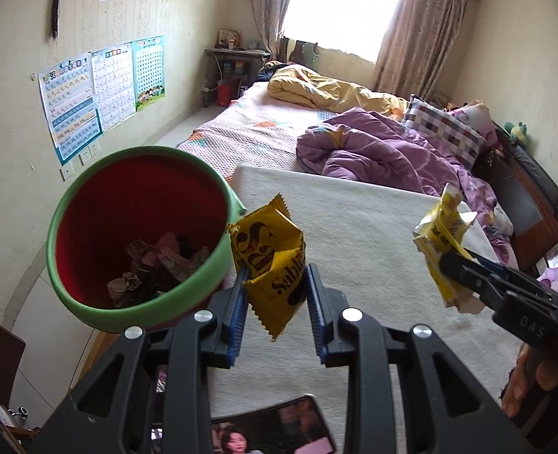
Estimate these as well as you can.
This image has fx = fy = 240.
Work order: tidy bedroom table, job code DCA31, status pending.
Is the yellow snack wrapper seen at column 271, row 263 less than 300 millimeters from the camera? Yes
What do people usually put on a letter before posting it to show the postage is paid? A stamp
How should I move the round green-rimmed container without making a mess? Keep it upright and hold the rim
What depth would a depth sensor at the camera report for the surface at column 280, row 142? About 1117 millimeters
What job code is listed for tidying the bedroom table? The job code is DCA31.
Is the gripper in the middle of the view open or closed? It is partly open, with its two fingers apart.
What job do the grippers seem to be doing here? Throwing wrappers into a bin
